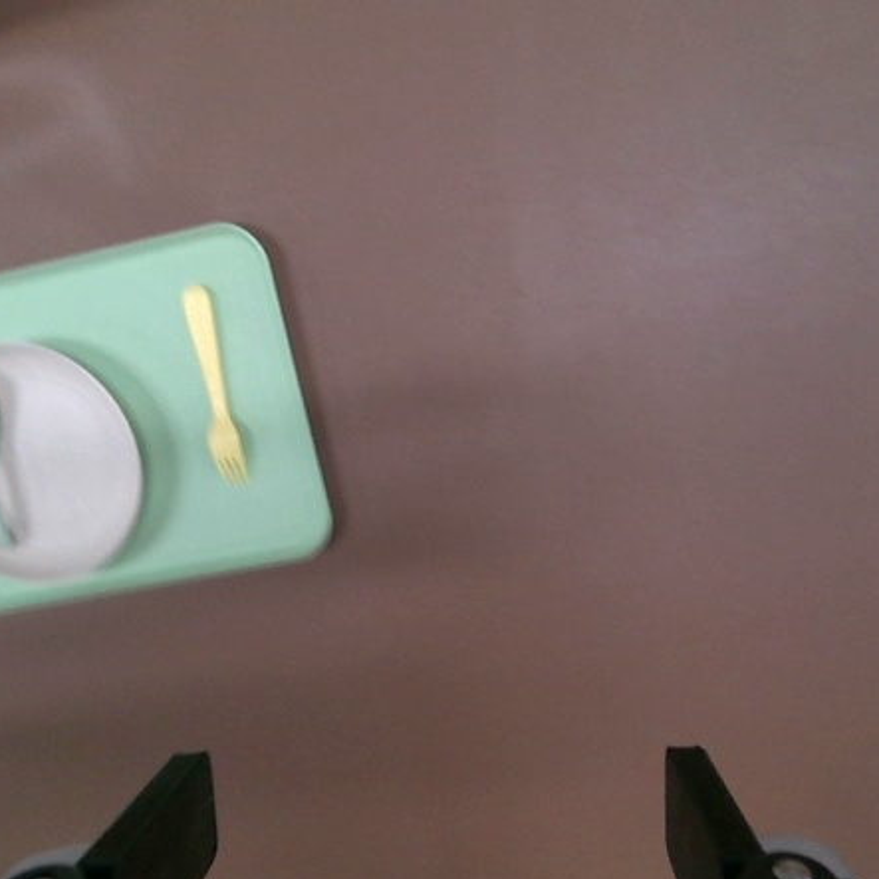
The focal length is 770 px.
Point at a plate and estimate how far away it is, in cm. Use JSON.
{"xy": [60, 467], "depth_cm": 63.2}
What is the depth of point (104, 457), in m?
0.627
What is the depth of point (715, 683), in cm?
62.9
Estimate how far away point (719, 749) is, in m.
0.641
